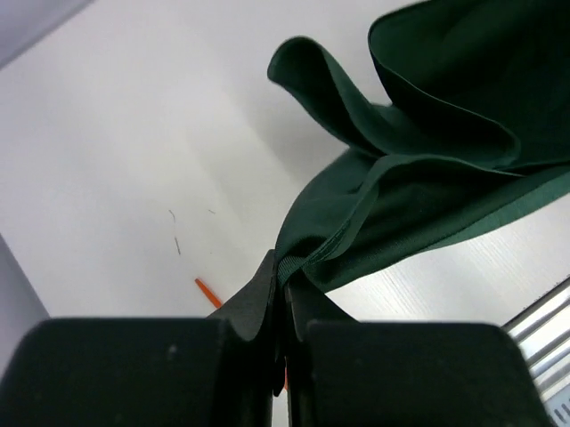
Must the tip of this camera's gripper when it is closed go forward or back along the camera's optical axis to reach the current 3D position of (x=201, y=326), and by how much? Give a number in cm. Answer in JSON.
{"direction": "back", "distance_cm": 11.5}

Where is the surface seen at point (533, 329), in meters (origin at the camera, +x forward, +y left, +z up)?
(0.429, -0.306, -0.142)

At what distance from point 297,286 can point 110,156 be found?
18.47 inches

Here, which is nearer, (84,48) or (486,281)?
(486,281)

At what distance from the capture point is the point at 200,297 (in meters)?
0.459

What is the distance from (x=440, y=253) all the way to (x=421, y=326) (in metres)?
0.451

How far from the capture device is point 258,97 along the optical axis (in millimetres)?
480

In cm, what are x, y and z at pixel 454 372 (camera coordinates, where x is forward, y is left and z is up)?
(3.1, -1.5, -1.4)

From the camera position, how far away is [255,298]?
0.093 m

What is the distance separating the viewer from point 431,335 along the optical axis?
3.4cm

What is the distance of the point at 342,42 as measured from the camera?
480mm

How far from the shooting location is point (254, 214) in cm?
46.5

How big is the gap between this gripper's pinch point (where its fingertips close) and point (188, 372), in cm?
11.8

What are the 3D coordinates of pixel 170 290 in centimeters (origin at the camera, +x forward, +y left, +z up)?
(46.2, 15.3, -10.0)

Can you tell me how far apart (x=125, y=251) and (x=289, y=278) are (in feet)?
1.391

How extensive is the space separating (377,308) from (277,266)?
0.357 metres

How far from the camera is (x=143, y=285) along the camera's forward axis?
465 millimetres

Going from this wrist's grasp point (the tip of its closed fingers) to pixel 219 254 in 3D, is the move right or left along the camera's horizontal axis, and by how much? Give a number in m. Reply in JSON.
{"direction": "left", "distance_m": 0.084}

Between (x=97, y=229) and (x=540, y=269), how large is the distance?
1.911ft

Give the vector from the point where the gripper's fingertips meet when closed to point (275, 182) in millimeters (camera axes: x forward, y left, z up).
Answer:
(318, 10, 62)

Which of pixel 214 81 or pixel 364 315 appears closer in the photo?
pixel 364 315

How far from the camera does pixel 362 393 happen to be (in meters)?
0.030

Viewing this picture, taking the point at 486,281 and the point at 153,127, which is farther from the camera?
the point at 153,127

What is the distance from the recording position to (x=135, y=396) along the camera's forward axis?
30 mm

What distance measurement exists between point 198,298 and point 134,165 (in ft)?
0.666
